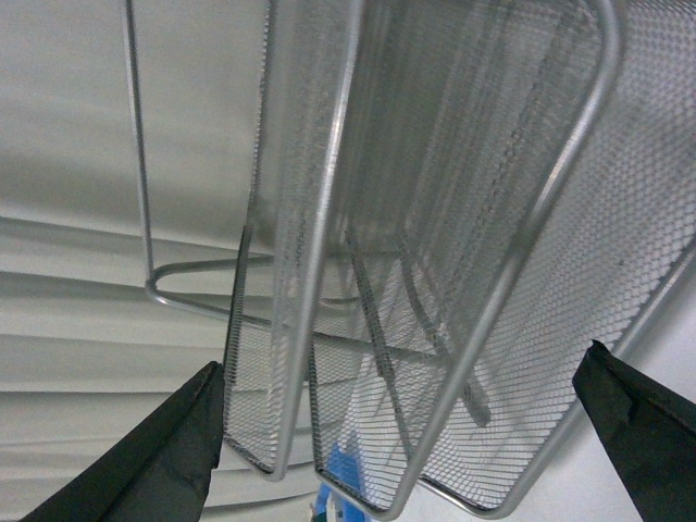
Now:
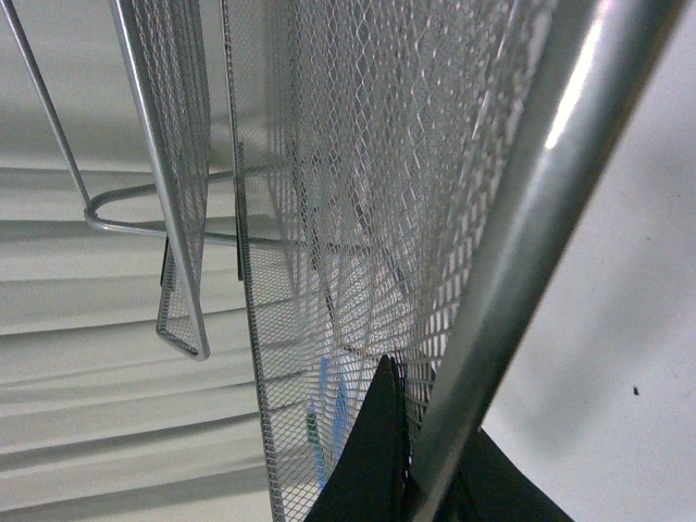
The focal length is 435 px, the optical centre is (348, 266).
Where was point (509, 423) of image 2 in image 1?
out of view
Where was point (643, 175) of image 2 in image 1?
out of view
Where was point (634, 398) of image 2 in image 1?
out of view
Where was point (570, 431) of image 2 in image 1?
out of view
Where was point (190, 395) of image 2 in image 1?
hidden
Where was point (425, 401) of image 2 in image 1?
on the gripper
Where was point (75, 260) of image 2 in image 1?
[106, 322]
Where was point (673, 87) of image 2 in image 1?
out of view
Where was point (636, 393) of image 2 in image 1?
out of view
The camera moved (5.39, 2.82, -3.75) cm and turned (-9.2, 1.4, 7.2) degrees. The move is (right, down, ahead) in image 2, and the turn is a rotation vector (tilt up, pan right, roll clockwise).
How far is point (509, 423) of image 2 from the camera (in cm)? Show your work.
In image 1: out of view, so can't triangulate
Depth by eye ≈ 22.1 cm
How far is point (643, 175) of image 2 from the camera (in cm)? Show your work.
In image 1: out of view, so can't triangulate
Depth by eye ≈ 14.3 cm
